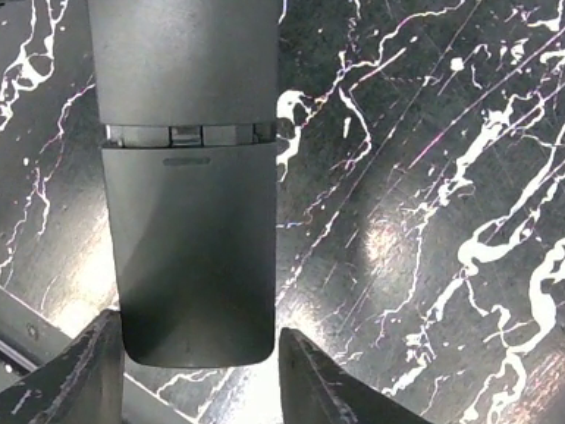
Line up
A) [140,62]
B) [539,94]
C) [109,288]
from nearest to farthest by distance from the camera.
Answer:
1. [140,62]
2. [539,94]
3. [109,288]

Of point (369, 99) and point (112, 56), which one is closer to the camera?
point (112, 56)

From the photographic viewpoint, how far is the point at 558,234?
0.324 meters

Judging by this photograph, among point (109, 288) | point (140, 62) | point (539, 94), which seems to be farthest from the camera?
point (109, 288)

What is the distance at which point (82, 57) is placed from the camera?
34.6cm

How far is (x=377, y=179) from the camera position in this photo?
1.089 feet

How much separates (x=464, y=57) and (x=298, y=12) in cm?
9.2

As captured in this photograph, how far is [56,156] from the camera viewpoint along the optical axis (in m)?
0.350

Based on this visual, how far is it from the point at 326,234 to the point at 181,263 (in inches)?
8.36

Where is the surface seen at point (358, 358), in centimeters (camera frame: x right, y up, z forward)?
(4.4, -8.6, 33.6)

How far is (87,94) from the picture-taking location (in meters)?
0.346

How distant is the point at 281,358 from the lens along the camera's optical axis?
0.137 m

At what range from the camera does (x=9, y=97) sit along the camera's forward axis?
0.351 metres

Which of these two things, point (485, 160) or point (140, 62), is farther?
point (485, 160)

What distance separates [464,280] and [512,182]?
58 millimetres

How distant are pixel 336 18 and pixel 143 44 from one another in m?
0.237

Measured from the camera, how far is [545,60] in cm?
32.2

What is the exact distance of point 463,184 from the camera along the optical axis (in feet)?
1.075

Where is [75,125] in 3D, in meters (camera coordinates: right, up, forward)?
(-0.127, 0.053, 0.348)

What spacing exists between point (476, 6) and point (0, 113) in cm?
28.3

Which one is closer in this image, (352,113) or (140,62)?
(140,62)

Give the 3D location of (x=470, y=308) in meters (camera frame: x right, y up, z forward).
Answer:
(0.104, -0.054, 0.329)

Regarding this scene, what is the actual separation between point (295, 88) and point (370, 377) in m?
0.172
